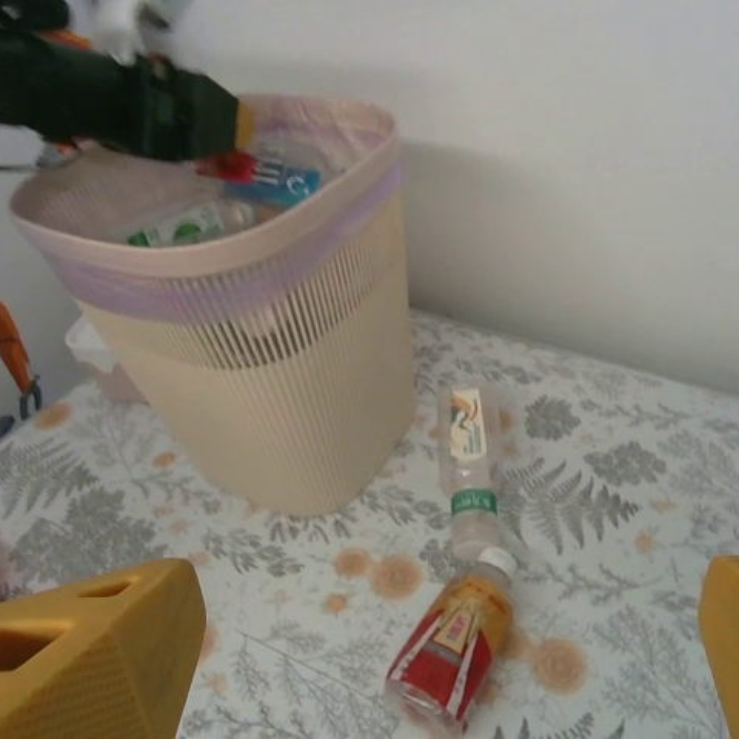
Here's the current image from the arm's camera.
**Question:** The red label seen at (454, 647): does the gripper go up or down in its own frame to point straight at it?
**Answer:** Move the gripper down.

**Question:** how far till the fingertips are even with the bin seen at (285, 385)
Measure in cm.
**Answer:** The bin seen at (285, 385): 32.2 cm.

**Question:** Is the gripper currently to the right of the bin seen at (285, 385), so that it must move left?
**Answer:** Yes.

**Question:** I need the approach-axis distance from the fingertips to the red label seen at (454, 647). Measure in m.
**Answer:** It's 0.212 m.

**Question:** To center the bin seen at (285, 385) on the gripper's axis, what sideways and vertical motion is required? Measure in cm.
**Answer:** It's 11.9 cm to the left and 13.5 cm down in the gripper's frame.

